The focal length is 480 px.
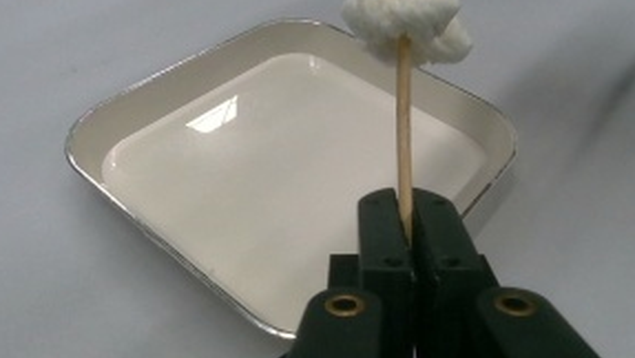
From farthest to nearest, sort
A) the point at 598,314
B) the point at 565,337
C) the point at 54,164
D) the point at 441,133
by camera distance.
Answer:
1. the point at 441,133
2. the point at 54,164
3. the point at 598,314
4. the point at 565,337

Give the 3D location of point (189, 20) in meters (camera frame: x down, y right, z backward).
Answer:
(-0.095, -0.077, -0.299)

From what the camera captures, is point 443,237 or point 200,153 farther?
point 200,153

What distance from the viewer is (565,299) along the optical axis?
17.2 cm

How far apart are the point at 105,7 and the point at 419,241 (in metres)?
0.29

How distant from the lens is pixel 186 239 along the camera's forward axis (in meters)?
0.18

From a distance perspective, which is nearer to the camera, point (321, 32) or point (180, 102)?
point (180, 102)

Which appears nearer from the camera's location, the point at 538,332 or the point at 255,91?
the point at 538,332

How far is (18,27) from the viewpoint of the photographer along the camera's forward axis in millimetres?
285

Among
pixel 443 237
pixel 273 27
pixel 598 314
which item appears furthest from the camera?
pixel 273 27

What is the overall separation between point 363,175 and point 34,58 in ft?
0.62

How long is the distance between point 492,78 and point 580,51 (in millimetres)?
77

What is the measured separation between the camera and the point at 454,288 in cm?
7.4

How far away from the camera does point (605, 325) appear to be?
6.47 inches

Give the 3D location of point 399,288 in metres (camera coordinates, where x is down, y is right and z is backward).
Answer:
(0.018, 0.013, -0.077)

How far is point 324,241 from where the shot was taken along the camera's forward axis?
0.606 ft

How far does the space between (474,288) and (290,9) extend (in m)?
0.28

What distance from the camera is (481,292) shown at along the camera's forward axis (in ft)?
0.24

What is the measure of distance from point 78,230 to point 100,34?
0.14 meters

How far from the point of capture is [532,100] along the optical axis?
26.0cm

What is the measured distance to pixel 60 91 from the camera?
245 millimetres

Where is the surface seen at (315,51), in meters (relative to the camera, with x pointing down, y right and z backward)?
(-0.071, -0.001, -0.271)

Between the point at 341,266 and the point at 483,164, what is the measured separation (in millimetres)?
152
